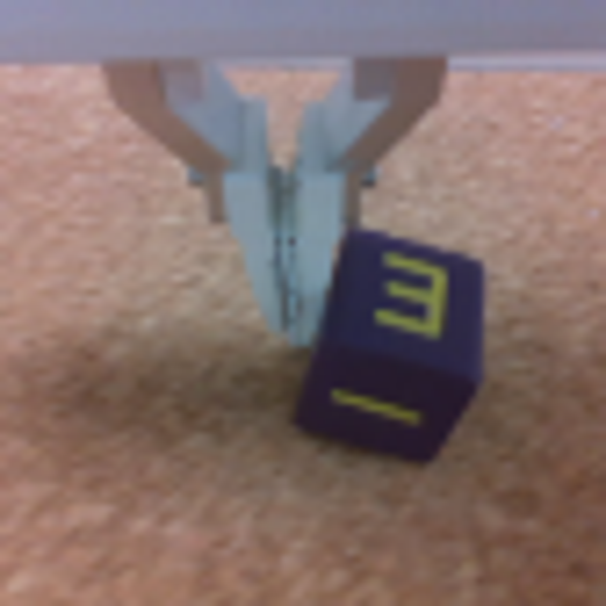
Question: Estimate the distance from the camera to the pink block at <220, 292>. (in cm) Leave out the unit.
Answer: not in this picture

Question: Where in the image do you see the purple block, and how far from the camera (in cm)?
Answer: <393, 349>, 15.2 cm

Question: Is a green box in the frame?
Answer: no

